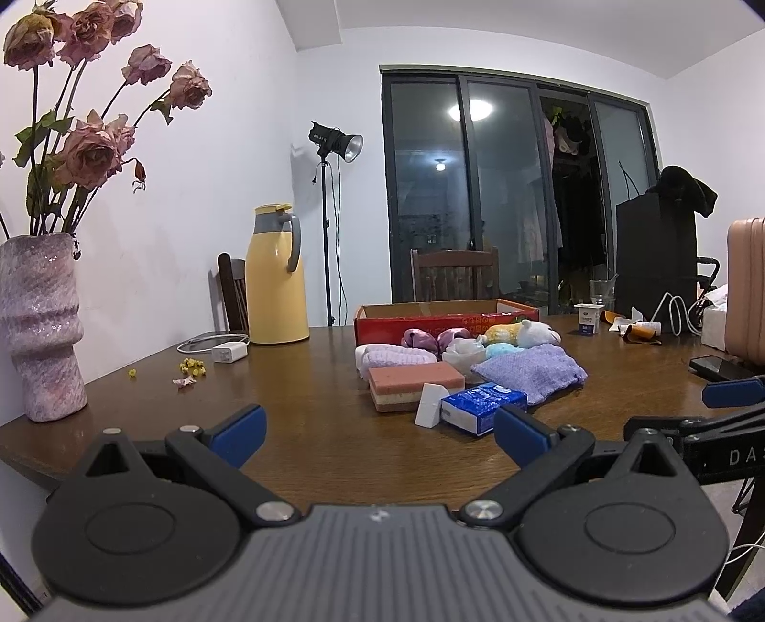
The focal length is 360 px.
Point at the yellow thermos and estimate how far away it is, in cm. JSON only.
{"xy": [278, 278], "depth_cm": 74.7}
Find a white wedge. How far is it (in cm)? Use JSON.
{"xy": [429, 405], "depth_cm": 34.6}
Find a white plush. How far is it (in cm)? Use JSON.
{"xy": [521, 333], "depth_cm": 48.8}
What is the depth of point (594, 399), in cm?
35.9
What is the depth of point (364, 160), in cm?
217.3
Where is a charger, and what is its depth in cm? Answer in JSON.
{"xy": [230, 353], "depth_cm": 61.1}
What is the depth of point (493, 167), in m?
2.299
